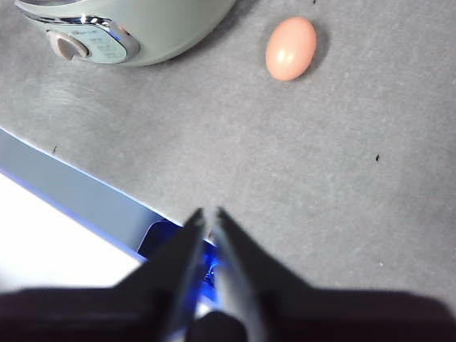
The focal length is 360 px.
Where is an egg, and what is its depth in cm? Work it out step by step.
Location: (291, 45)
Opposite edges: (280, 79), (301, 17)
Size in the image = √((301 - 280)² + (79 - 17)²) = 65 px
Real size ≈ 5.8 cm
Distance from the camera = focal length · real size / size in the image = 360 · 5.8 / 65 = 32.1 cm
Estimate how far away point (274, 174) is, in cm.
33.8
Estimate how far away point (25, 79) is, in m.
0.475
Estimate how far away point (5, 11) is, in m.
0.519
